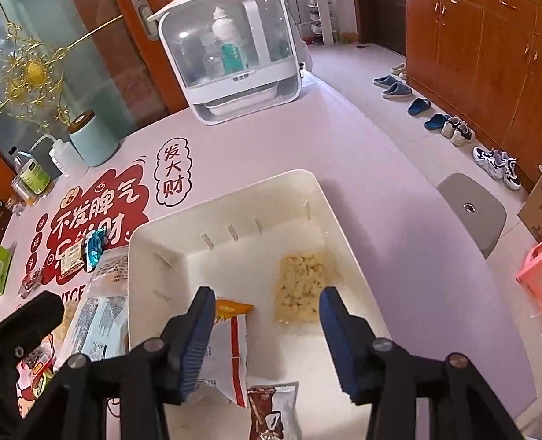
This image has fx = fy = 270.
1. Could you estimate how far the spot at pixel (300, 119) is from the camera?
53 centimetres
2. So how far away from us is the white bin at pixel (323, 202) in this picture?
30 centimetres
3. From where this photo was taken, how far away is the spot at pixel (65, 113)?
57 centimetres
